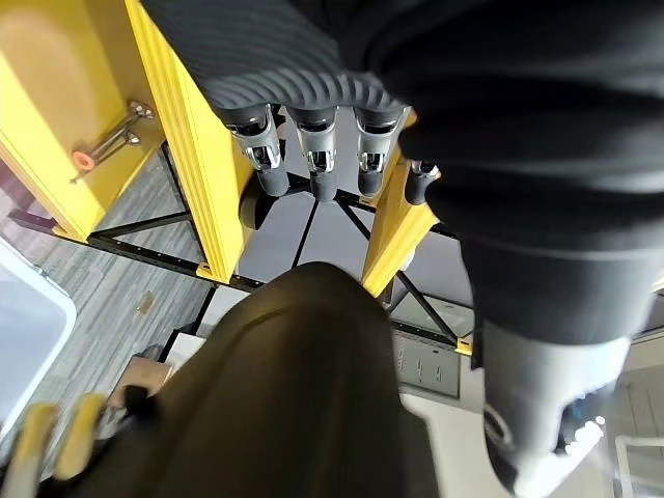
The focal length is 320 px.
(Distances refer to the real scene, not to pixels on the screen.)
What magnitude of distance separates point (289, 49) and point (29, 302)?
57.4cm

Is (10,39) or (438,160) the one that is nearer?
(438,160)

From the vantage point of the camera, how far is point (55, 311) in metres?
0.479

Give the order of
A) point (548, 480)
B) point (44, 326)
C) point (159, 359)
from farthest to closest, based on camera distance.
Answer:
point (159, 359), point (44, 326), point (548, 480)

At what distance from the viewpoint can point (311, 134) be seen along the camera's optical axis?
154 mm

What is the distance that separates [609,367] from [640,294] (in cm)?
2.3

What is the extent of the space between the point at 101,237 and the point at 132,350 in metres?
0.816

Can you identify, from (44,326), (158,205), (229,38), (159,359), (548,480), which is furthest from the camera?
(159,359)

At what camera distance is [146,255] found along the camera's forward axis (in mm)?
832

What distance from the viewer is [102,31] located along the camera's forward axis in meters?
0.659

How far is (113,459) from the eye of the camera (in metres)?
0.179

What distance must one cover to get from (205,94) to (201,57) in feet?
0.057

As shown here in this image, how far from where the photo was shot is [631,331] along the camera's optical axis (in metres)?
0.072

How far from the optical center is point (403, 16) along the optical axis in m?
0.054

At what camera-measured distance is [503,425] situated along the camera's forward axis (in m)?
0.102

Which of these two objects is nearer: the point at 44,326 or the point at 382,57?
the point at 382,57

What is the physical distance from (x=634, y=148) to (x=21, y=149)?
31.75 inches

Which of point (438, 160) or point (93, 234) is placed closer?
point (438, 160)

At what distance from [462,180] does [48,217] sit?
3.467 ft

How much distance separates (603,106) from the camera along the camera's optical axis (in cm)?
5.0

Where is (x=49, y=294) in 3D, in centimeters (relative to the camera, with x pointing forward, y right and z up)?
(44.6, -39.4, -3.7)

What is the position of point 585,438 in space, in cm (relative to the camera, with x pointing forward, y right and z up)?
(9.2, 7.0, -4.8)

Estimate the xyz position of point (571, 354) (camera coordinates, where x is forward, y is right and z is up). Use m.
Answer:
(0.075, 0.053, -0.020)
